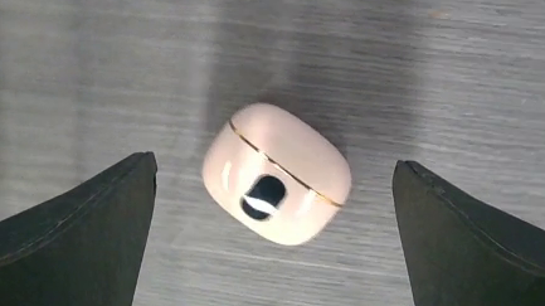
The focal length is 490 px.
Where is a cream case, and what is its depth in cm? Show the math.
Position in the image: (275, 173)
Edge pixels: (219, 132), (333, 217)
Size in pixels = sqrt((333 - 219)^2 + (217 - 132)^2) = 142 px
Actual size: about 5.3 cm
Depth = focal length * actual size / size in pixels = 490 * 5.3 / 142 = 18.3 cm
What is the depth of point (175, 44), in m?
0.196
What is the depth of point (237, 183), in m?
0.179
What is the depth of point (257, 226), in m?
0.181
